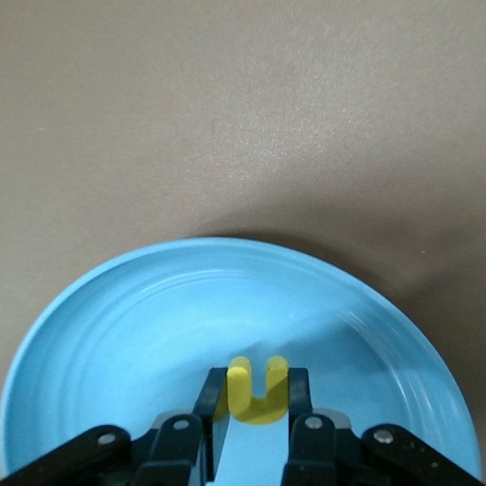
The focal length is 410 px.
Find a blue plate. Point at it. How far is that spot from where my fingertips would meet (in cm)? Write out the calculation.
Where the fingertips would meet: at (257, 392), depth ≈ 16.4 cm
Blue plate: at (121, 351), depth ≈ 18.1 cm
Ahead = object depth − fingertip depth = 18.1 − 16.4 = 1.7 cm
Right of the fingertips ≈ -6.1 cm
Down from the fingertips ≈ -1.2 cm
Straight-line distance = √(ahead² + right² + down²) = √(1.7² + (-6.1)² + (-1.2)²) = 6.4 cm
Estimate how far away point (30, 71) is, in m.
0.17
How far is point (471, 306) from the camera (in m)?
0.17
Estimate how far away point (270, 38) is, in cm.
15.9
